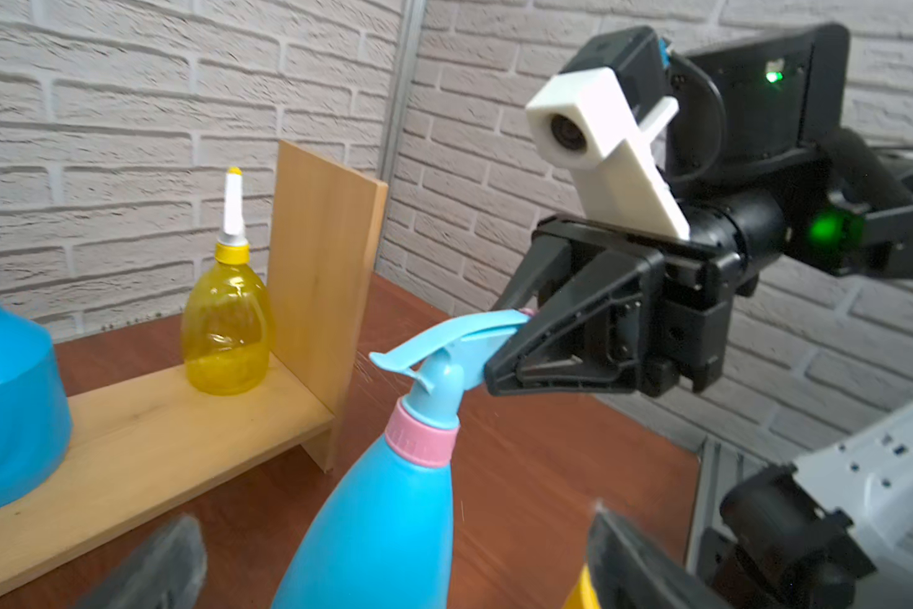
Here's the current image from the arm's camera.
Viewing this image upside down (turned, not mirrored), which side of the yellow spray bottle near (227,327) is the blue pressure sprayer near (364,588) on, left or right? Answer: Left
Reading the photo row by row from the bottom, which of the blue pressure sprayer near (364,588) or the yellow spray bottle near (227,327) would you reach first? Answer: The blue pressure sprayer
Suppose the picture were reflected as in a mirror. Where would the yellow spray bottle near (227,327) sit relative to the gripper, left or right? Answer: Right
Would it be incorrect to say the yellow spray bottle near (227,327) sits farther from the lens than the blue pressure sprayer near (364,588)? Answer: No
